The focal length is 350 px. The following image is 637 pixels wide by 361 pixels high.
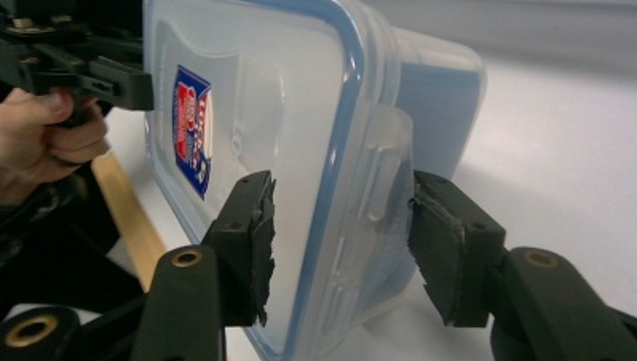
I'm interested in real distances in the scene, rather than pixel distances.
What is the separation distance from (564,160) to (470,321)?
4.36 inches

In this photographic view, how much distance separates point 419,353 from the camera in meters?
0.149

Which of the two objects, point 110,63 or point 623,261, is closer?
point 623,261

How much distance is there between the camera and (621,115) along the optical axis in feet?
0.477

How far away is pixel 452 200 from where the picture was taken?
8.4 cm

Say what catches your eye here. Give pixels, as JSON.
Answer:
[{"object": "box", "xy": [292, 90]}]

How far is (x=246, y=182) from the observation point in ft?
0.297

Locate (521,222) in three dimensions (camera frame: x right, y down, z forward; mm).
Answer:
(86, 18, 149)

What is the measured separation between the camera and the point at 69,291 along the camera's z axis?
0.443 m

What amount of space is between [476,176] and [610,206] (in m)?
0.050

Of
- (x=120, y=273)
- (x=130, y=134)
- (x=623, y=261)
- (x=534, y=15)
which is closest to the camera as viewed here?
(x=623, y=261)

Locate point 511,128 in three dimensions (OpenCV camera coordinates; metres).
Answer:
(0.093, -0.025, 0.169)

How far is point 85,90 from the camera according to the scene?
0.209 metres

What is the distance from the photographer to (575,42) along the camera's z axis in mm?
169

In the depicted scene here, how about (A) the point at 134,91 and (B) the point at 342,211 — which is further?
(A) the point at 134,91

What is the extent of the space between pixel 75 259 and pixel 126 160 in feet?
0.555

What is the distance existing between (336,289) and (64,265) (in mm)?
477

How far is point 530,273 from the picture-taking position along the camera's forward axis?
6.4cm
